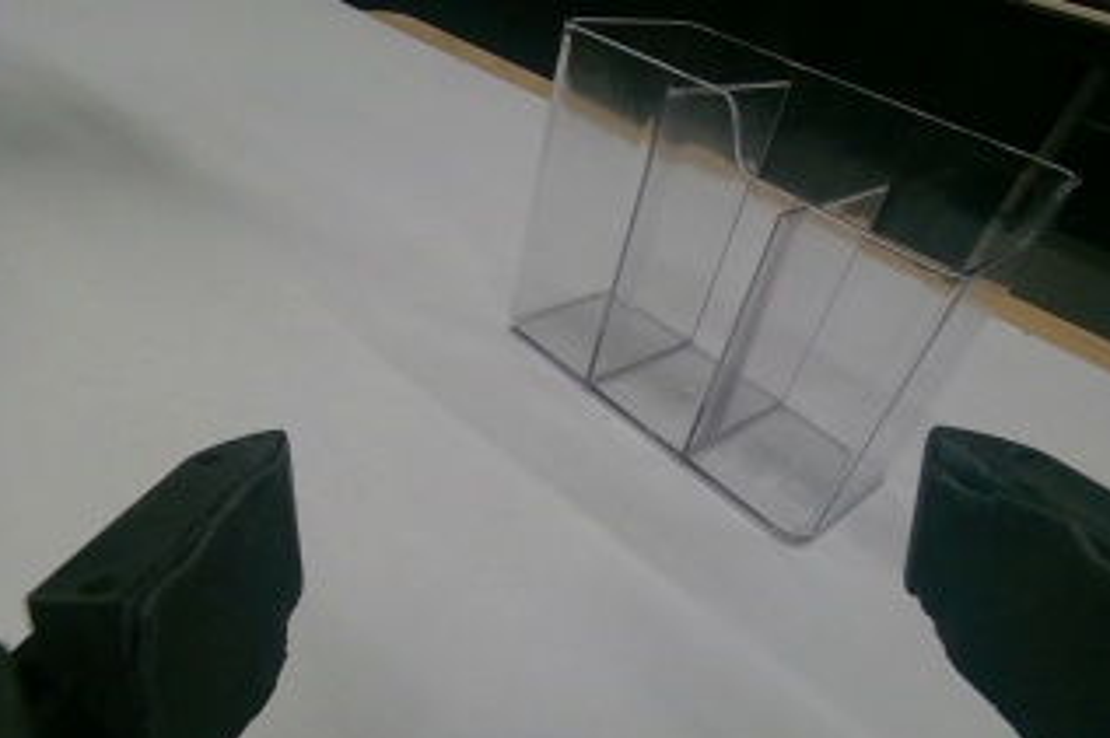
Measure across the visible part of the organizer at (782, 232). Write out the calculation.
True size ~ 12.0 cm
Edge pixels: (681, 461), (832, 77)
Size in the image = sqrt((832 - 681)**2 + (461 - 77)**2) = 413 px
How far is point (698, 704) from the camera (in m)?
0.17
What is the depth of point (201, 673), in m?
0.07
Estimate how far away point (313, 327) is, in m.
0.25
